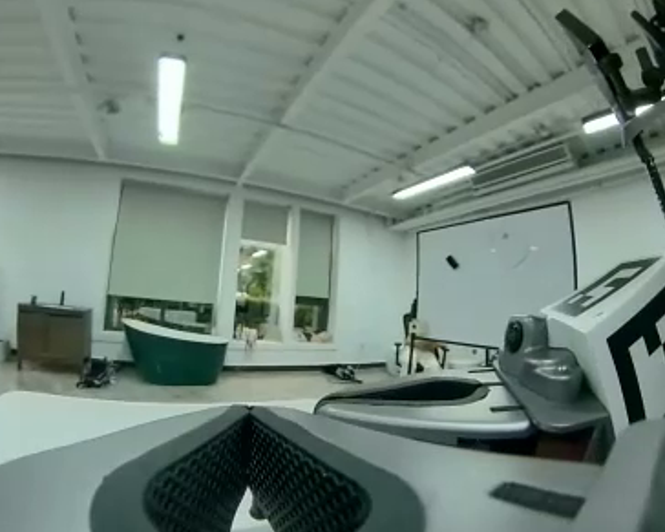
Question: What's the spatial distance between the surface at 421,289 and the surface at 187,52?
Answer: They're about 2.65 meters apart.

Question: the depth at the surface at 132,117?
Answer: The camera is 2.22 meters from the surface at 132,117.

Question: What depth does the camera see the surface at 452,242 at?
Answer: It's 2.20 meters away.

